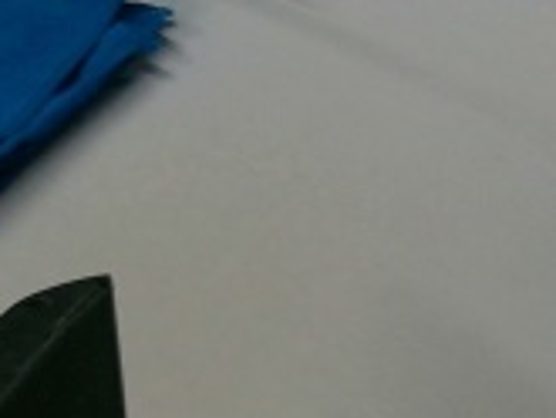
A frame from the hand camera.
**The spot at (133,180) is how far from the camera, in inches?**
10.5 in

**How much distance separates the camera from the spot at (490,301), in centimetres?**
19.0 cm

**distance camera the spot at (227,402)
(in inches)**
7.6 in

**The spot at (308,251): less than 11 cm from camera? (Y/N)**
N

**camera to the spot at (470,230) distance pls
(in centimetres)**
20.8 cm

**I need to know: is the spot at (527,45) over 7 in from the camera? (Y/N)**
Y

